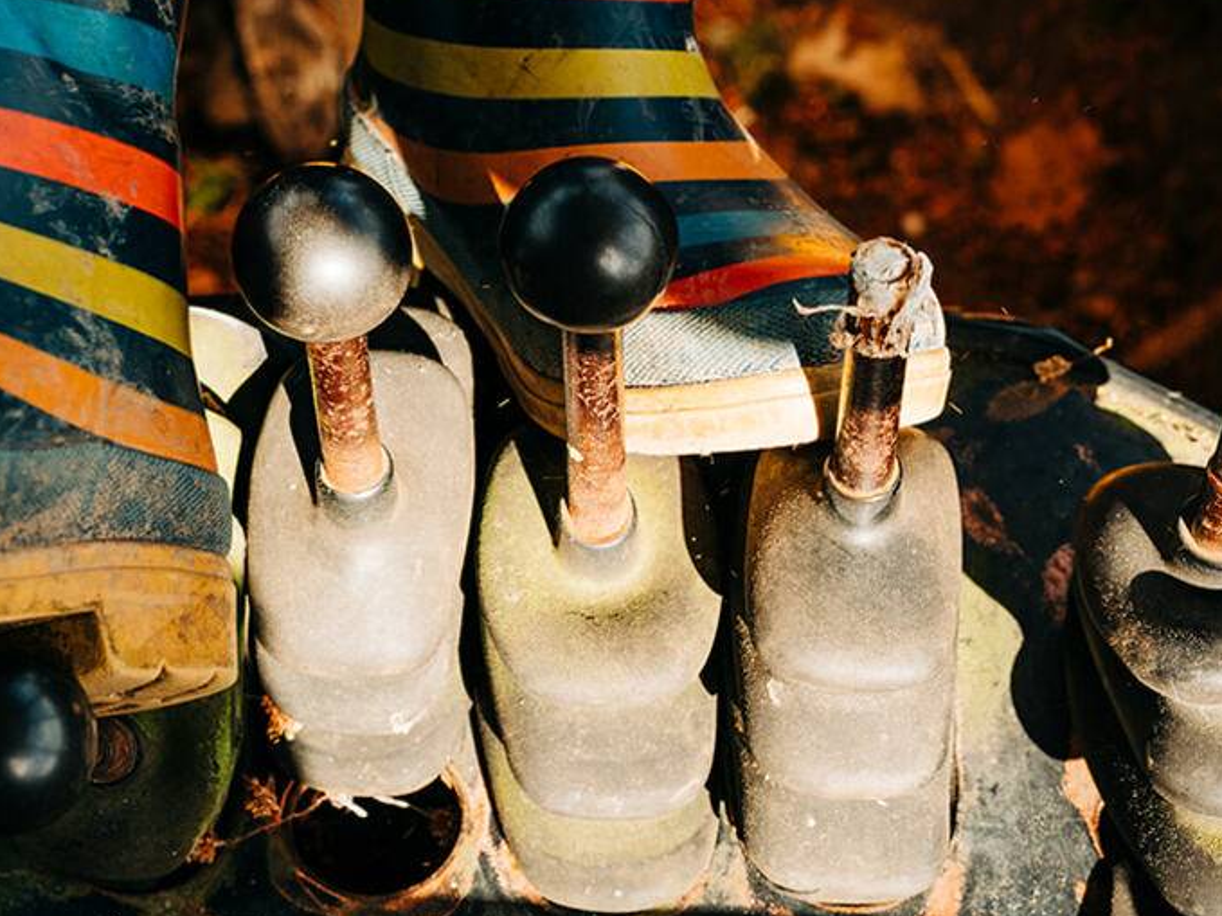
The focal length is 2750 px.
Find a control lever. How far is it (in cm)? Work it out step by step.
Location: (596, 576)
Opposite edges: (578, 157), (607, 909)
Span in the image = √((607 − 578)² + (909 − 157)²) = 753 px
Real span ≈ 17.5 cm
Depth = focal length × real span / span in the image = 2750 × 17.5 / 753 = 63.9 cm
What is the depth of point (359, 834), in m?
0.71
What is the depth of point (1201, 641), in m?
0.60
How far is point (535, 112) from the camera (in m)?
0.72
